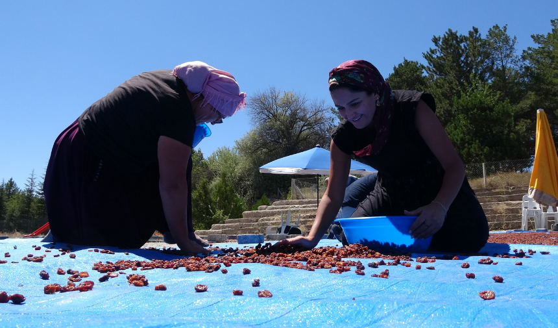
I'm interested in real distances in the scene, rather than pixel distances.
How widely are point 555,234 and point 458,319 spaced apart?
6.52 metres

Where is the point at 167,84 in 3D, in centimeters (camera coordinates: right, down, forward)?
(-63, -45, 253)

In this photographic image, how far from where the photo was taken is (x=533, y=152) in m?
24.6

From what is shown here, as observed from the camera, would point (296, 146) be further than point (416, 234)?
Yes

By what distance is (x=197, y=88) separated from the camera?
250 centimetres

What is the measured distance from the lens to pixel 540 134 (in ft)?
29.5

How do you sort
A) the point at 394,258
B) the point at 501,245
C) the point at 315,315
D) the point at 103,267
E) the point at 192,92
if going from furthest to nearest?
the point at 501,245
the point at 192,92
the point at 394,258
the point at 103,267
the point at 315,315

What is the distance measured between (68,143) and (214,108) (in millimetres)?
966

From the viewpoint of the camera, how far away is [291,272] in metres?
1.58

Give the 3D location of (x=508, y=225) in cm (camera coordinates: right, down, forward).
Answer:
(639, 170, 1236)

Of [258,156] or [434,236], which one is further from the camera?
[258,156]

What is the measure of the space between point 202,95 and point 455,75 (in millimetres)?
27809

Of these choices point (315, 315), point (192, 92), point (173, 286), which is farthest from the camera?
point (192, 92)

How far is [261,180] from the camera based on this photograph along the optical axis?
101ft

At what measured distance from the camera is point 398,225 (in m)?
2.31

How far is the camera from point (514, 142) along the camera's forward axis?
21.5 m

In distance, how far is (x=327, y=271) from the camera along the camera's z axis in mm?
1660

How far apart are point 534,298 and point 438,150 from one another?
4.50 ft

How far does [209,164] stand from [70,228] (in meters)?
34.6

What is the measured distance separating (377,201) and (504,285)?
5.46 feet

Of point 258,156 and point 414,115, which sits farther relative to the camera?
point 258,156

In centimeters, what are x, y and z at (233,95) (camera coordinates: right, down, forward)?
(-27, -40, 263)

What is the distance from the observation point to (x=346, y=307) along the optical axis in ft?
3.11
